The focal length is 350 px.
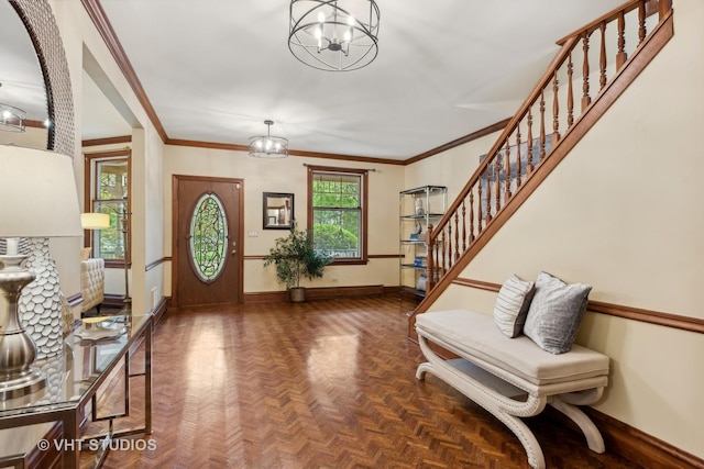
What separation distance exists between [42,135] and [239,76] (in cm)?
210

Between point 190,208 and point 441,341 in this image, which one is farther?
point 190,208

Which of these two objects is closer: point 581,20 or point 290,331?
point 581,20

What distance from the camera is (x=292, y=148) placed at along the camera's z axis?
6.25 metres

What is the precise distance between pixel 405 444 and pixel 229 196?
497 centimetres

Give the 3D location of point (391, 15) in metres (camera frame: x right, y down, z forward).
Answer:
(0.27, -1.53, 2.46)

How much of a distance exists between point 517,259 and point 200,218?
16.1ft

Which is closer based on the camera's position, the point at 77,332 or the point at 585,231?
the point at 77,332

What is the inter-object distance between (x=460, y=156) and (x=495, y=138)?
0.77 metres

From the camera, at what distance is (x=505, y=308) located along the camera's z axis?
237 centimetres

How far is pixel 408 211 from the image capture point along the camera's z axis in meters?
7.02

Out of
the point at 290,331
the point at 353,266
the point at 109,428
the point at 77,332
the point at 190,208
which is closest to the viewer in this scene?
the point at 77,332

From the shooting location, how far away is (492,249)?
3025mm

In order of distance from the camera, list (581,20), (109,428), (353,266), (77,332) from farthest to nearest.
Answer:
(353,266) → (581,20) → (109,428) → (77,332)

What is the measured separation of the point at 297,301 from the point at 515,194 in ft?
14.1

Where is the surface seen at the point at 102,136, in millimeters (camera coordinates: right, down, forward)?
(-3994, -1569, 5652)

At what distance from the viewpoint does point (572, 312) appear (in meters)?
2.03

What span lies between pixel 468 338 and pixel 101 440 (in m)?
2.26

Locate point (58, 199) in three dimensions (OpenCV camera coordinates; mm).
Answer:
(-969, -116, 1165)

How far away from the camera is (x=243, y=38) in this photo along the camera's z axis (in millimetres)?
2781

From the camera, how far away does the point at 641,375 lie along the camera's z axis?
1.91 meters

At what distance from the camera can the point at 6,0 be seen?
141 cm

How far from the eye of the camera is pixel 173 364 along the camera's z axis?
3217 mm
